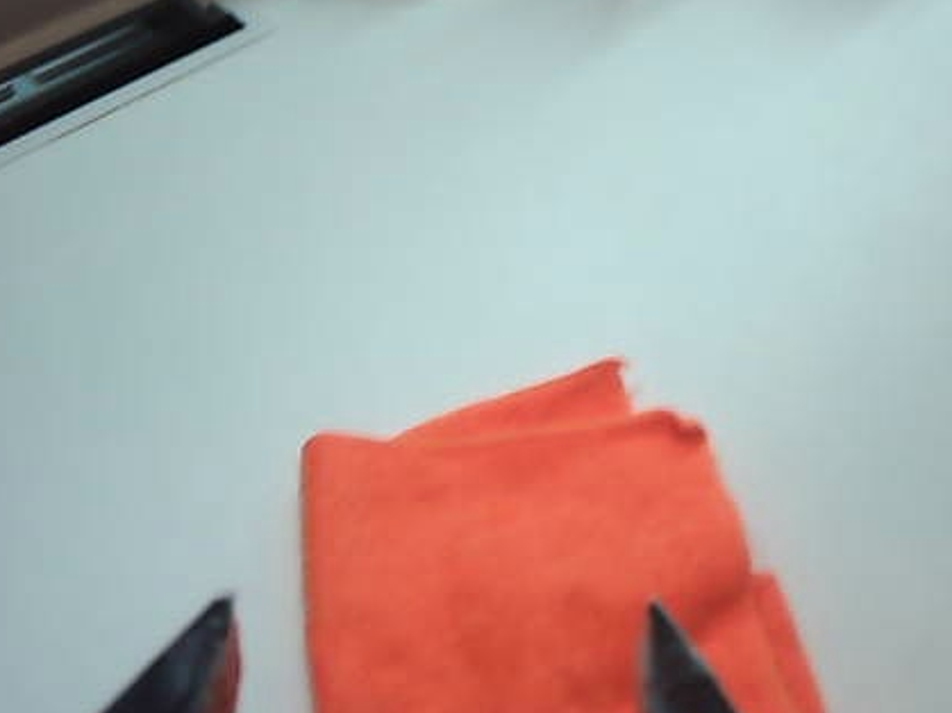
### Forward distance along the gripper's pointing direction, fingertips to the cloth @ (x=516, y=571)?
Approx. 0.187 m.

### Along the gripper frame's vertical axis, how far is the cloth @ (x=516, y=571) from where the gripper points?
Down: 0.192 m.

